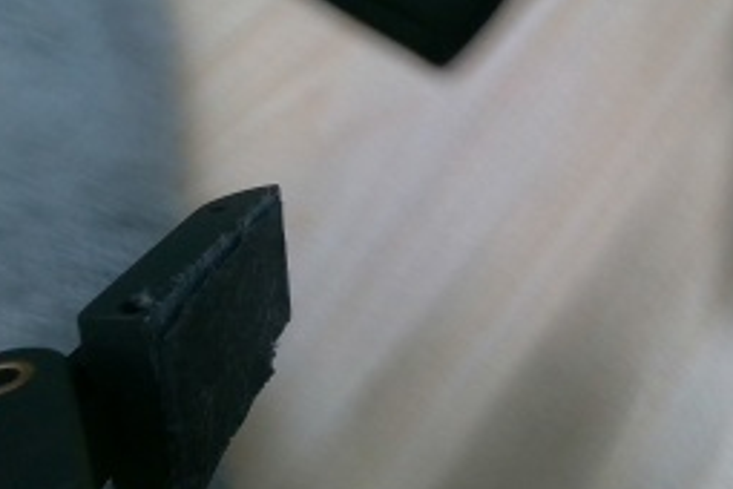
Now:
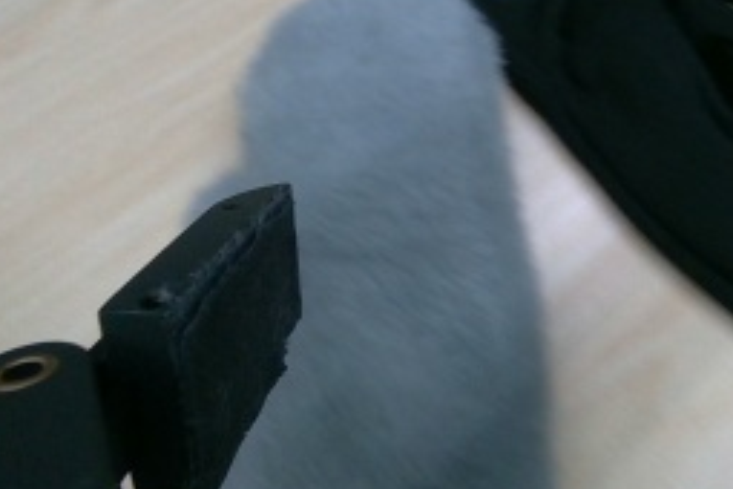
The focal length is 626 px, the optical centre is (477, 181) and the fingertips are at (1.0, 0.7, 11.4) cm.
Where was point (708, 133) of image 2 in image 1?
out of view
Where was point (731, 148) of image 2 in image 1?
out of view
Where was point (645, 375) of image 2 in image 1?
[302, 103]
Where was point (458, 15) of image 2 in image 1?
out of view
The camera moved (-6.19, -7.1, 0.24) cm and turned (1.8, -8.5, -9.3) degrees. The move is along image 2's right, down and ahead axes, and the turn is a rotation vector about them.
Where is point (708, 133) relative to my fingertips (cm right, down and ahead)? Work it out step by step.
Match in image 1: out of view, so can't triangulate
Depth by eye ≈ 18.2 cm
Right of the camera = (x - centre x) · depth / focal length = (708 - 477) · 18.2 / 626 = 6.7 cm
Down from the camera = (y - centre y) · depth / focal length = (133 - 181) · 18.2 / 626 = -1.4 cm
From the fingertips = (right, down, depth) - fingertips = (6.7, -1.4, 18.2) - (1.0, 0.7, 11.4) = (5.7, -2.1, 6.8) cm
Would the fingertips close on that exact spot? no
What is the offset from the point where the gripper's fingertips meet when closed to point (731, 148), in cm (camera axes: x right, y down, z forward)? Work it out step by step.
Match in image 1: out of view, so can't triangulate
Depth by eye ≈ 17.9 cm
Right of the camera = (x - centre x) · depth / focal length = (731 - 477) · 17.9 / 626 = 7.3 cm
Down from the camera = (y - centre y) · depth / focal length = (148 - 181) · 17.9 / 626 = -0.9 cm
From the fingertips = (right, down, depth) - fingertips = (7.3, -0.9, 17.9) - (1.0, 0.7, 11.4) = (6.3, -1.6, 6.5) cm
Would the fingertips close on that exact spot? no
